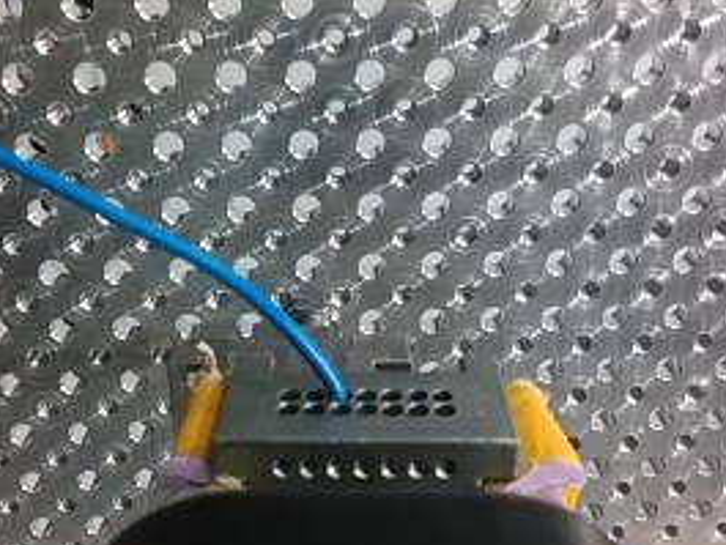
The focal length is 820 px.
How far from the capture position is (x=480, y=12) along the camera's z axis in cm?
23.3

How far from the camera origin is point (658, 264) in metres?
0.267

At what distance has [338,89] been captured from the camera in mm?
240

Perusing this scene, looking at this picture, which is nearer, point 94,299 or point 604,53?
point 604,53

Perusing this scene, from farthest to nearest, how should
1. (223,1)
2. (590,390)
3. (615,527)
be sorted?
(615,527)
(590,390)
(223,1)

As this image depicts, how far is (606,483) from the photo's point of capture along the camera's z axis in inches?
11.84

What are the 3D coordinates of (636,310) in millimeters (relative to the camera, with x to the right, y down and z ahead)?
(90, 13, 273)

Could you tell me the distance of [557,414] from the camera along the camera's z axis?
0.288m

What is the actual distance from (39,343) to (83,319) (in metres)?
0.018

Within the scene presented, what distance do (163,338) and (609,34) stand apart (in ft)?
0.546

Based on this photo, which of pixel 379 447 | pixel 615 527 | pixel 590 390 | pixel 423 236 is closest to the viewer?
pixel 379 447

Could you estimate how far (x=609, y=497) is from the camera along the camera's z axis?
11.94 inches

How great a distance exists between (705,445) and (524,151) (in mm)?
131

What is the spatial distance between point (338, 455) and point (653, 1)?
175mm

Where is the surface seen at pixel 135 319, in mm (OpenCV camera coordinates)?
(-74, 15, 268)

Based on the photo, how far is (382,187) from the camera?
25.3 centimetres

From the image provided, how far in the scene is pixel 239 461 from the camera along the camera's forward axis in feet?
0.405

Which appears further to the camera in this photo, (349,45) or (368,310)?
(368,310)

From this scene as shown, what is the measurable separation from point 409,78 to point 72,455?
0.173 metres

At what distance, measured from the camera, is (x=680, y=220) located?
0.856 ft

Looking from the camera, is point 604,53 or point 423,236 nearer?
point 604,53

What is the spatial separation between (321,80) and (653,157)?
103mm

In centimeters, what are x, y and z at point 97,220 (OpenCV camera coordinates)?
(-8.2, -1.6, 25.4)
